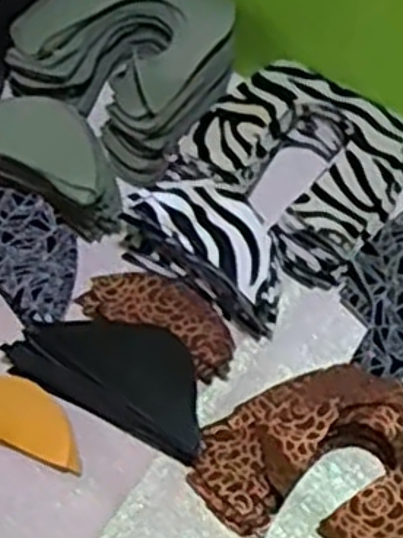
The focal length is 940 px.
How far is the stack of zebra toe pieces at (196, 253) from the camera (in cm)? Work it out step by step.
Endpoints: (125, 197), (280, 293)
Physical size ~ 13.0 cm
Size in the image = sqrt((280 - 125)**2 + (293 - 197)**2) = 182 px
Depth = focal length * physical size / size in the image = 940 * 13.0 / 182 = 67.1 cm
